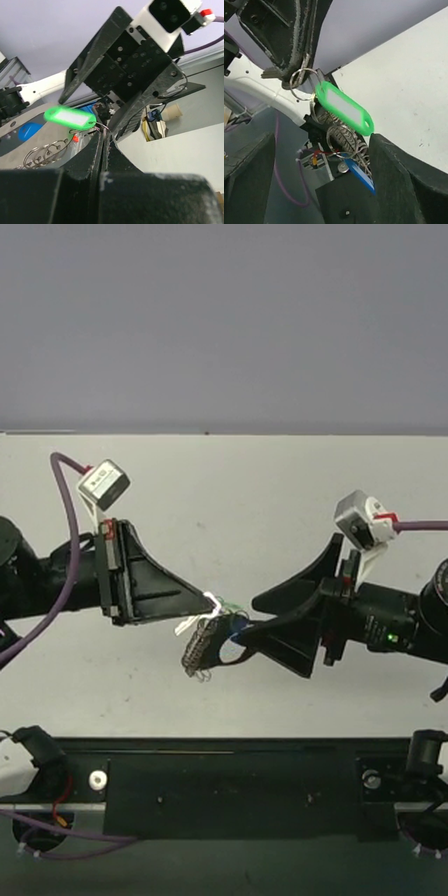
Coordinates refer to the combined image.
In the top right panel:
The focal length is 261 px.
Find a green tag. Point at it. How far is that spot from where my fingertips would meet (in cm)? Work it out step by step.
Where the fingertips would meet: at (321, 137), depth ~ 14.9 cm
Green tag: at (344, 106), depth ~ 15.4 cm
Forward = object depth - fingertip depth = 15.4 - 14.9 = 0.5 cm
Right of the fingertips ~ 1.4 cm
Down from the fingertips ~ -1.8 cm
Straight-line distance = sqrt(forward**2 + right**2 + down**2) = sqrt(0.5**2 + 1.4**2 + (-1.8)**2) = 2.3 cm
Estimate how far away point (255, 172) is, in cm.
10.5
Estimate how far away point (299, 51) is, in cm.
15.4
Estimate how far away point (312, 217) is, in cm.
58.9
